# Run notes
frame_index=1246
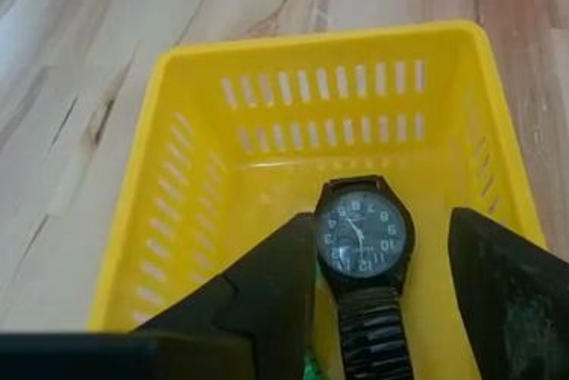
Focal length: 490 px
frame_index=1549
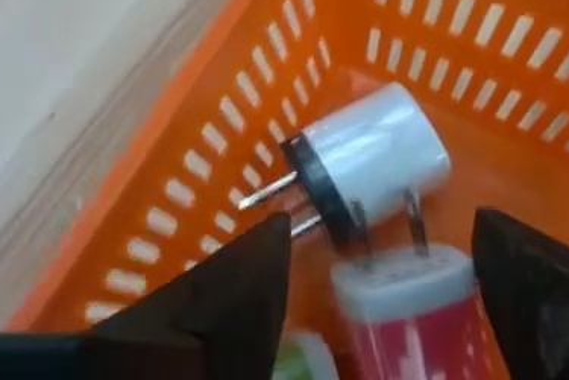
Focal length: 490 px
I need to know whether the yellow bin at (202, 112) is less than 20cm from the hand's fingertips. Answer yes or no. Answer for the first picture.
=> Yes
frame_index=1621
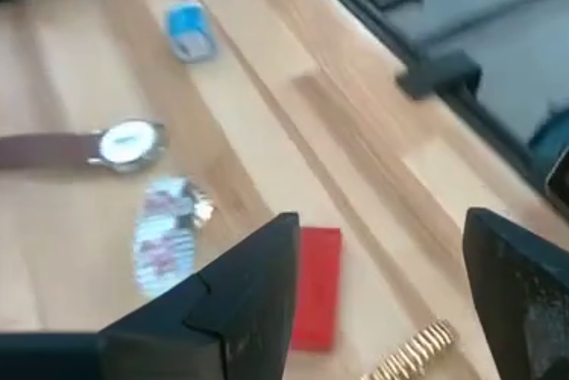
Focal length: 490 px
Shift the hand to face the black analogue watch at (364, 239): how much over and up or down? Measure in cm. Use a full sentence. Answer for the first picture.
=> Pointing the fingers straight at the black analogue watch at (364, 239) calls for a shift of 0.3cm to the left and 3.0cm down.
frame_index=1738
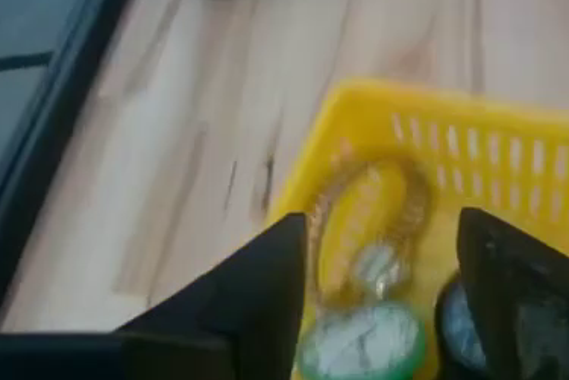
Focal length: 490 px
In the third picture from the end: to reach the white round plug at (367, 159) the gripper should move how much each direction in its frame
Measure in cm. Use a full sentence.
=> Expressed in the hand's own frame, the displacement to the white round plug at (367, 159) is 0.4cm to the left, 1.4cm up and 1.0cm forward.
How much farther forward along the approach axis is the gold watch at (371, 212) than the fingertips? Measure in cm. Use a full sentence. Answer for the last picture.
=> The remaining forward travel before the fingers are even with the gold watch at (371, 212) is 7.7cm.
